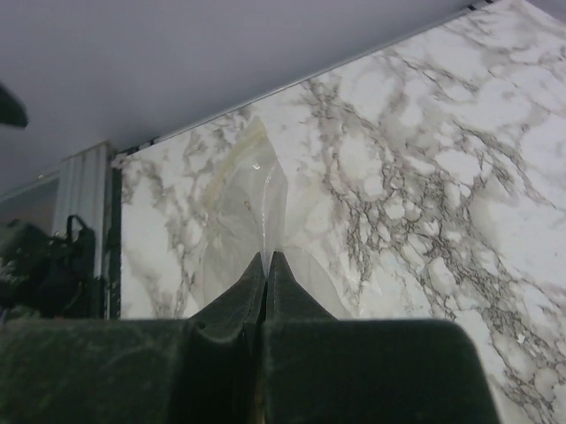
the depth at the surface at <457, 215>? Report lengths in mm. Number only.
381

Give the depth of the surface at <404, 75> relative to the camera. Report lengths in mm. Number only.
520

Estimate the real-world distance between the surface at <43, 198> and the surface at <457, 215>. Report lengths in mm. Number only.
651

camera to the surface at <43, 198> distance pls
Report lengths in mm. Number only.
601

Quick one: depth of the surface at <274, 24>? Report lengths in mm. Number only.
548

